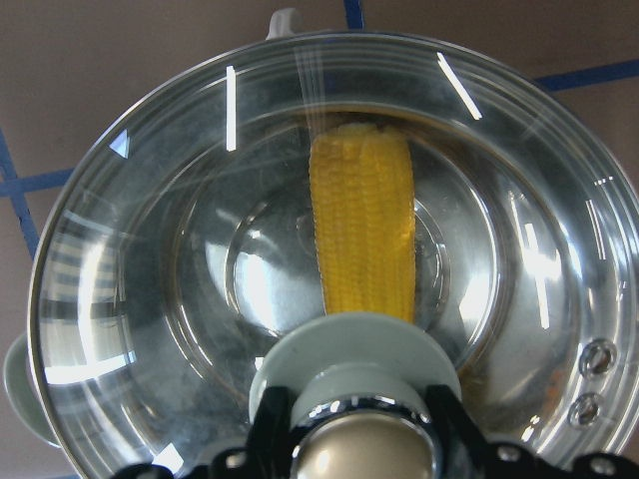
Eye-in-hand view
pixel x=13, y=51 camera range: 28.2 cm
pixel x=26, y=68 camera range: 28.5 cm
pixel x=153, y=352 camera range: 21.9 cm
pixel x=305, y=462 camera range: 12.7 cm
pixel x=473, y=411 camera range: 24.5 cm
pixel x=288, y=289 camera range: 29.3 cm
